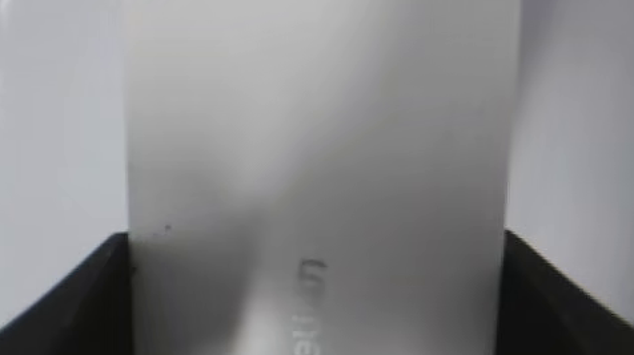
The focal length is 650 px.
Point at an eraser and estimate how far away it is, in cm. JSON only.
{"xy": [313, 133], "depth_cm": 10.5}
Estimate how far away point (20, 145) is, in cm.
23.9
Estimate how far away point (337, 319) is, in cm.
10.9
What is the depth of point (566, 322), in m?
0.084
